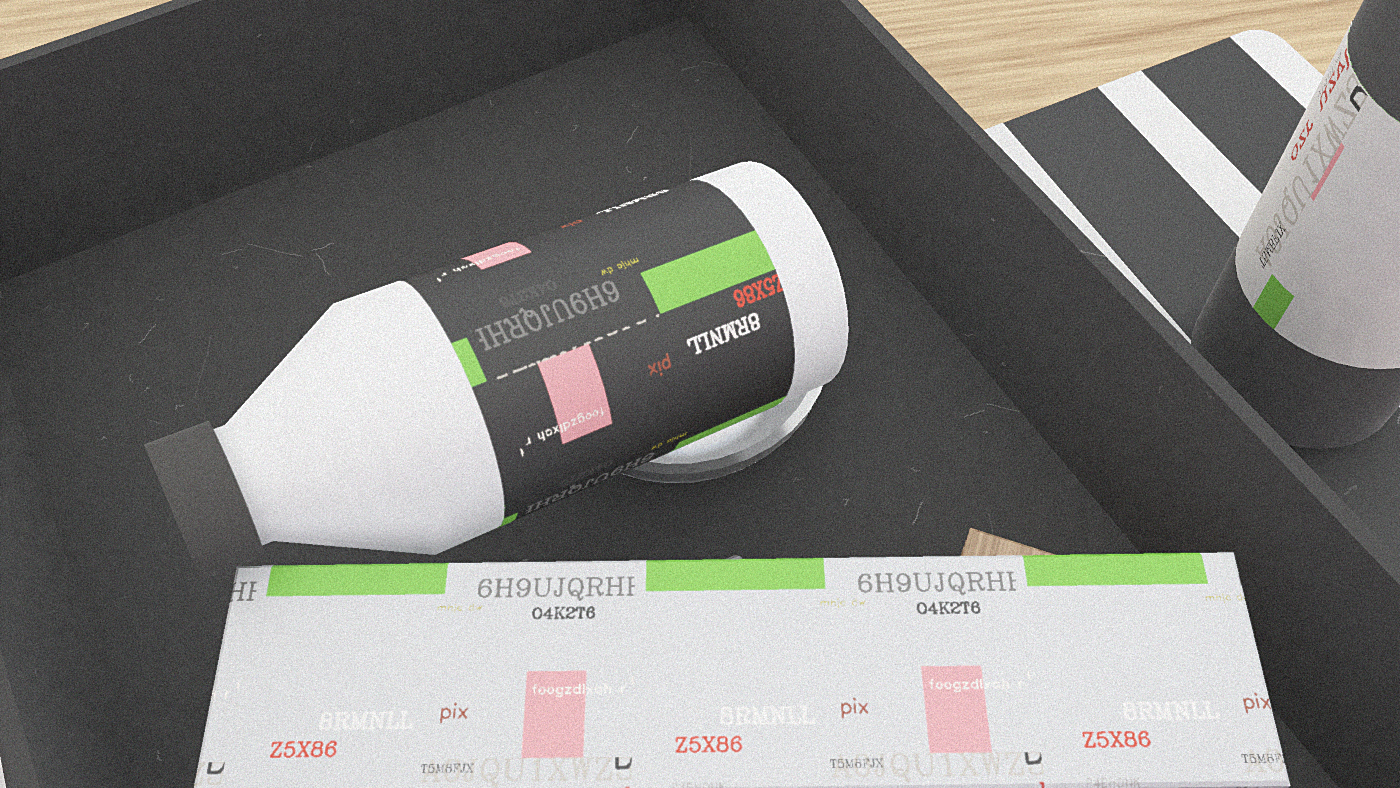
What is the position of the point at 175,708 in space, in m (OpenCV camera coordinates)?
(-0.132, 0.079, 0.325)

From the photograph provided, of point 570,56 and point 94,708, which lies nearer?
point 94,708

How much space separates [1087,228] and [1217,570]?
178 millimetres

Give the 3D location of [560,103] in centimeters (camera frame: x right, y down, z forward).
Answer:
(-4.8, -10.0, 44.3)

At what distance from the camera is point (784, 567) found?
0.861 feet

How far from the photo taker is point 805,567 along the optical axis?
0.861 feet

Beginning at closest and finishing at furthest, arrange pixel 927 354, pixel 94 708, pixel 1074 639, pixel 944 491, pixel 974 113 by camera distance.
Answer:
1. pixel 1074 639
2. pixel 94 708
3. pixel 944 491
4. pixel 927 354
5. pixel 974 113

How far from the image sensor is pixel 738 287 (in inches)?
11.10

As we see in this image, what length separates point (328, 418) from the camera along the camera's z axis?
25.4 cm

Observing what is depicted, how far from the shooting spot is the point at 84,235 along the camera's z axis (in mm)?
404

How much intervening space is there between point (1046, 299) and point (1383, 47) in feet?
0.31

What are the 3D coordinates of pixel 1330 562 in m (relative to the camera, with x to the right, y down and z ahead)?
(0.136, 0.036, 0.279)

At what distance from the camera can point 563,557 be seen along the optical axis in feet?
1.14

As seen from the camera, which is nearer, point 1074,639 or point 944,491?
point 1074,639

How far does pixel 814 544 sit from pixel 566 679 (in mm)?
114

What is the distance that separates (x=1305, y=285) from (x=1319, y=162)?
34 millimetres

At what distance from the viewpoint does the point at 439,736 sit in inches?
9.67

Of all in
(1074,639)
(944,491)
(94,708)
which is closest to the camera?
(1074,639)

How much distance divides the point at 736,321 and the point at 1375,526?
19.8cm

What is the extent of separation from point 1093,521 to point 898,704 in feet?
0.42

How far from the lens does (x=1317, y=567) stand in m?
0.28

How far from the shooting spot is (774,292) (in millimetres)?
285

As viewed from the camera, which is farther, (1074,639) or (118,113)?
(118,113)
